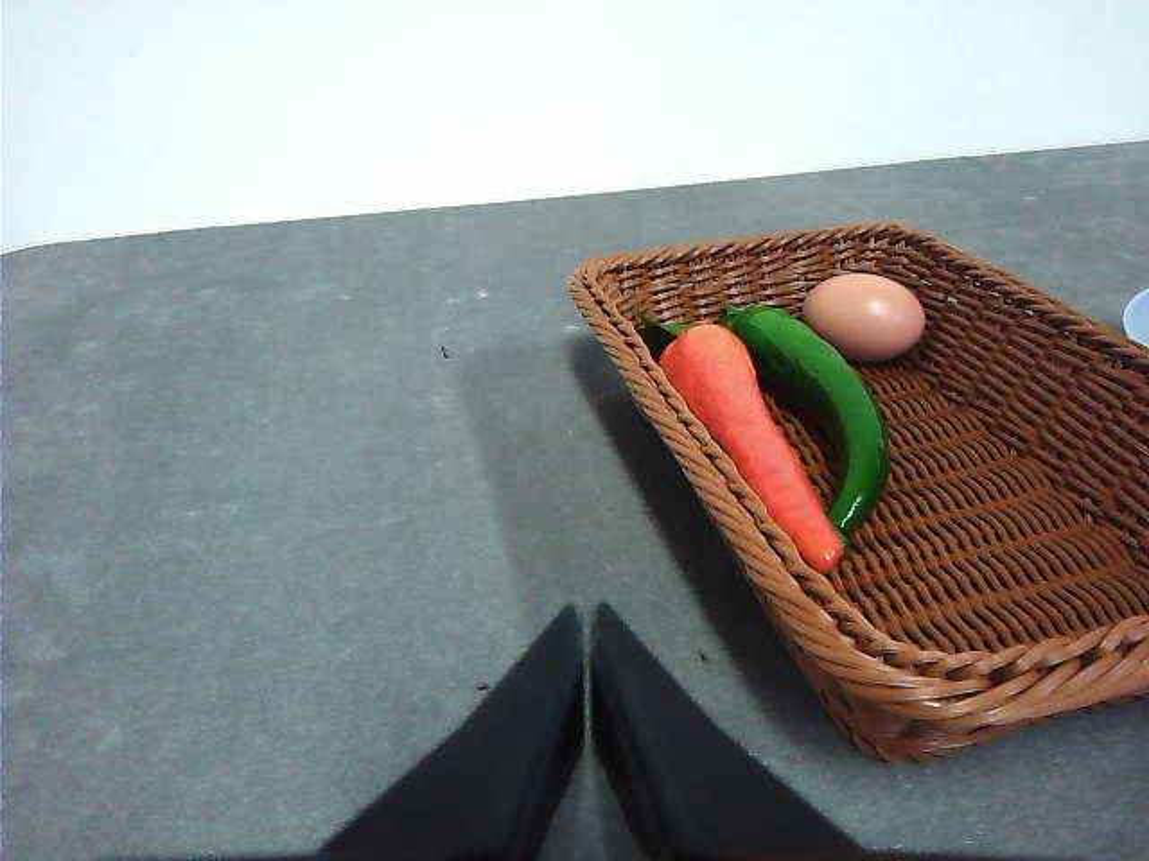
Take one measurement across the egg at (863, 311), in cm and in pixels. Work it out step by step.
True size ≈ 5.4 cm
Edges: (827, 280), (909, 350)
Size in pixels = √((909 - 827)² + (350 - 280)²) = 108 px
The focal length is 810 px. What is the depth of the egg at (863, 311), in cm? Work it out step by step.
Distance = focal length · true size / size in pixels = 810 · 5.4 / 108 = 40.5 cm
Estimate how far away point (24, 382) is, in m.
0.47
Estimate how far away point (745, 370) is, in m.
0.35
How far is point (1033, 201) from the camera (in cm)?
67.5
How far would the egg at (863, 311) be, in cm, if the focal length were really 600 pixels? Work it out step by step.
Distance = focal length · true size / size in pixels = 600 · 5.4 / 108 = 30.0 cm
